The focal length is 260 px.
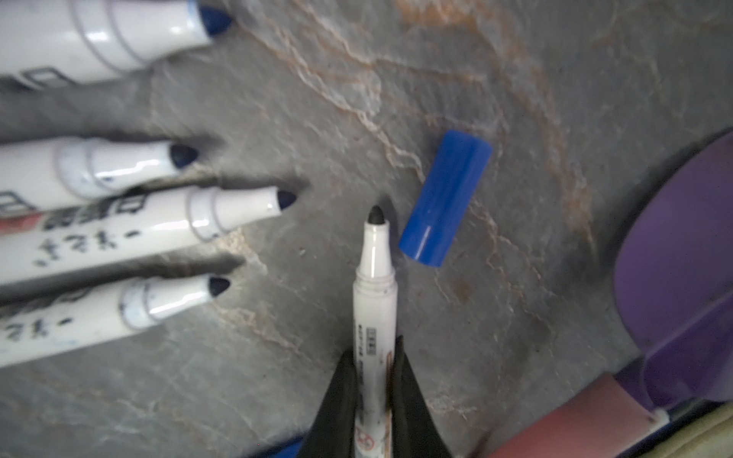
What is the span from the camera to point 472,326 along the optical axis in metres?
0.100

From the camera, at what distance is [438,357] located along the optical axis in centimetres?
10.2

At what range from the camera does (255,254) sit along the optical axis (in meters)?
0.076

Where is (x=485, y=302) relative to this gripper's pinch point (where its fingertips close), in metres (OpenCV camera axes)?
(0.044, -0.021, 0.003)

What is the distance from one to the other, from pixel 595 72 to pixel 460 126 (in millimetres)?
44

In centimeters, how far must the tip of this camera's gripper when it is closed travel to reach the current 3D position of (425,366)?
2.5

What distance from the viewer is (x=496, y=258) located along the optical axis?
92mm

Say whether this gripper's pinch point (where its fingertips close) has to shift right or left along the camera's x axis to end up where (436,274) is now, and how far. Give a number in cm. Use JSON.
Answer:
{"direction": "right", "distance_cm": 2.4}

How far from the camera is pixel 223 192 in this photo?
0.062 meters

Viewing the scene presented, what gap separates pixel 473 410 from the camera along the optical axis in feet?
0.381

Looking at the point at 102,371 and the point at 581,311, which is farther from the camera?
the point at 581,311

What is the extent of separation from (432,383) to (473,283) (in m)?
0.045

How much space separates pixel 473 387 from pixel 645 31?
0.130m

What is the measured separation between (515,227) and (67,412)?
157mm

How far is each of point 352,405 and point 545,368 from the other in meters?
0.096

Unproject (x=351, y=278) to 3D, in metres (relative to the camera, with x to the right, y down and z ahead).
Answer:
(-0.006, 0.018, 0.084)

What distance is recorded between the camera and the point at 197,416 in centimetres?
9.1

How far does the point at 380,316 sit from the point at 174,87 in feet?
0.248

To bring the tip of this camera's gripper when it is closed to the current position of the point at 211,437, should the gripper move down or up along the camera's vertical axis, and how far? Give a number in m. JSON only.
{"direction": "down", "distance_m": 0.025}

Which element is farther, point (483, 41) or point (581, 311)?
point (581, 311)

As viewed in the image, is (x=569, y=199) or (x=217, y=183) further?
(x=569, y=199)

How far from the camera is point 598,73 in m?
0.077

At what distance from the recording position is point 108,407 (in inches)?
3.31

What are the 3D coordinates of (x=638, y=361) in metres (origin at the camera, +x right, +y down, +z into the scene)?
(0.094, 0.047, 0.090)

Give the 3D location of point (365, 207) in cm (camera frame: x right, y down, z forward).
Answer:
(-0.2, -0.4, 7.7)
